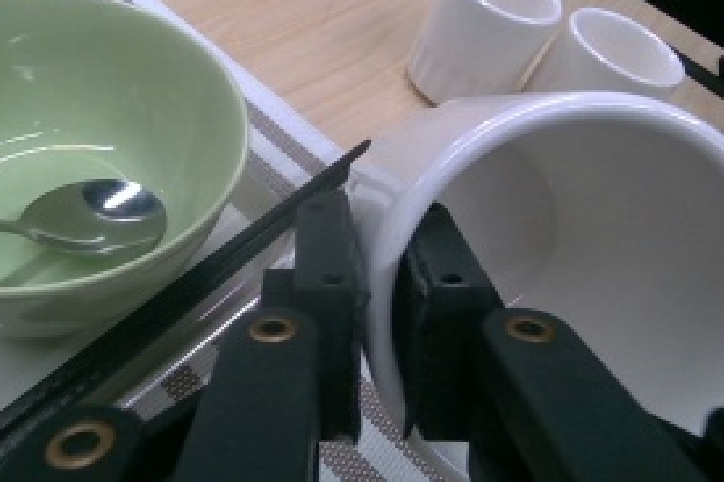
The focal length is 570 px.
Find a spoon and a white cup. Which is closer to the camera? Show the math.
Spoon: pixel (93, 217), depth: about 19.4 cm
White cup: pixel (493, 17), depth: about 27.5 cm
Comparison: 19.4 < 27.5
Closer: spoon
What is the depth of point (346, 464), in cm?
19.1
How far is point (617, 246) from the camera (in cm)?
13.3
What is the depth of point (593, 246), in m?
0.14
